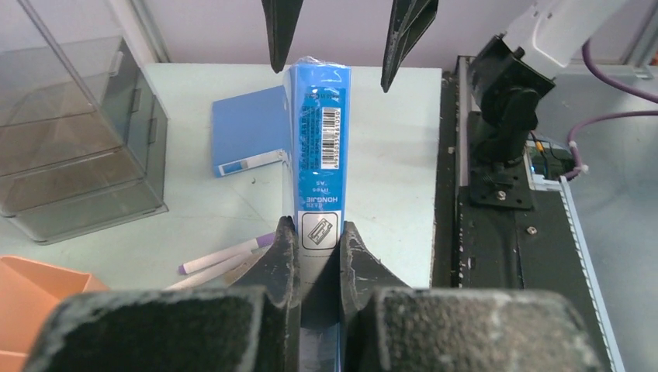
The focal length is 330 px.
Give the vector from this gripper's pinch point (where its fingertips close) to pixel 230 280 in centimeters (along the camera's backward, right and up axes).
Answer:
(-21.4, -10.8, -8.4)

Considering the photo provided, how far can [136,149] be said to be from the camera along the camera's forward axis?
1.355ft

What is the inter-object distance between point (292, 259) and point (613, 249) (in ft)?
1.315

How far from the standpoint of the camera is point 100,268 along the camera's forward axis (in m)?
0.399

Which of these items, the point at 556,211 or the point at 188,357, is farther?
the point at 556,211

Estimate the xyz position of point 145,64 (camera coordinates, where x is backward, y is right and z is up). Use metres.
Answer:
(-0.821, -0.460, 0.304)

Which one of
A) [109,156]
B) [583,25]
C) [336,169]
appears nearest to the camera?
[336,169]

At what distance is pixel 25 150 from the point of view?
0.347 m

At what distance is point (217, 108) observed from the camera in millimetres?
624

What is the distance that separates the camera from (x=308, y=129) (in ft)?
0.367

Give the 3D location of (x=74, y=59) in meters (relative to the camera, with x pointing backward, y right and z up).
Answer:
(-0.318, -0.247, 0.123)

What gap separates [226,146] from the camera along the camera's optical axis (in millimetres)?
522

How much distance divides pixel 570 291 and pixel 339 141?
1.083ft

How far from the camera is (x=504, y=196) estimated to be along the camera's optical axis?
1.322 ft

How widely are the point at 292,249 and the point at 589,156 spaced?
505mm

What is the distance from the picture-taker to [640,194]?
39.6cm

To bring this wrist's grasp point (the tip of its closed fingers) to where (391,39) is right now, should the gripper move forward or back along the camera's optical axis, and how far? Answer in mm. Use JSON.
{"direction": "forward", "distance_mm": 82}

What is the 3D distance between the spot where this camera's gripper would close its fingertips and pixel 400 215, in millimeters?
279

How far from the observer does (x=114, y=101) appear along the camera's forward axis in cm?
38.7

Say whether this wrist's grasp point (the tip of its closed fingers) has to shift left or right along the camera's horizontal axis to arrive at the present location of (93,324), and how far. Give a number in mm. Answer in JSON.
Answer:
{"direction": "left", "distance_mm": 22}

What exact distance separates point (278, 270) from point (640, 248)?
0.428 meters

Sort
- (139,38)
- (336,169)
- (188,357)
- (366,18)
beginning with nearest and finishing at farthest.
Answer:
1. (188,357)
2. (336,169)
3. (366,18)
4. (139,38)

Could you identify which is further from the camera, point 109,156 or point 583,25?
point 109,156

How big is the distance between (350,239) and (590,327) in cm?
30.8

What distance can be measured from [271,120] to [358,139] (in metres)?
0.154

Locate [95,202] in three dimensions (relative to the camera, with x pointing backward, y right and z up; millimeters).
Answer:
(-412, -294, -19)
